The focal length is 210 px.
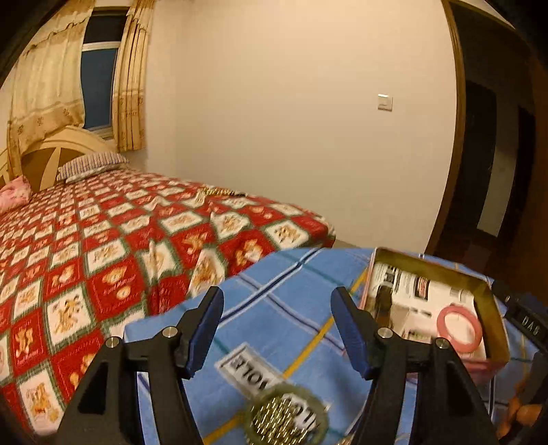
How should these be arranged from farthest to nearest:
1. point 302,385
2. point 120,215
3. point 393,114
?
point 393,114 > point 120,215 > point 302,385

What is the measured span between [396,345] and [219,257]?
11.10 inches

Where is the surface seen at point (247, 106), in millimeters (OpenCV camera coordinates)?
(-219, -987, 1379)

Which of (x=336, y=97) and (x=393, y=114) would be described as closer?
(x=393, y=114)

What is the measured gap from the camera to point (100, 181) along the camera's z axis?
2.878ft

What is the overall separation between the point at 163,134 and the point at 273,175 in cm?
132.5

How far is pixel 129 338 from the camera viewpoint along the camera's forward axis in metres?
0.141

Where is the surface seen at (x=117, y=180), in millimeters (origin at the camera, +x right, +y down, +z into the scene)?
(-829, -290, 849)

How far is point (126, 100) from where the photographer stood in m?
1.247

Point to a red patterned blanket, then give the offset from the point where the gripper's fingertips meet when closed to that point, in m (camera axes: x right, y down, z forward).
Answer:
(103, 240), offset (-0.350, -0.027, 0.191)

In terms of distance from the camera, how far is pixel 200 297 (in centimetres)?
22.1

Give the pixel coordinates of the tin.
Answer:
[486, 291]

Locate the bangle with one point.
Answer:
(459,329)

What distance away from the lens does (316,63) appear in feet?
3.274

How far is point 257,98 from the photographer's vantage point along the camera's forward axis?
1.313m

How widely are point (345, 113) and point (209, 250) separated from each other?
1.197 m

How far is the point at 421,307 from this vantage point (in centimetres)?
21.7

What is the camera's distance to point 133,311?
199 mm

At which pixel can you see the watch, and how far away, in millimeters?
(384, 301), 211 millimeters

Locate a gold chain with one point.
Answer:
[216,192]

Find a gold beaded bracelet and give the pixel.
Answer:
(286, 416)

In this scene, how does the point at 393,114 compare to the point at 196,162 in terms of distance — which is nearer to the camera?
the point at 393,114

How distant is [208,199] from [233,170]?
1.257 meters
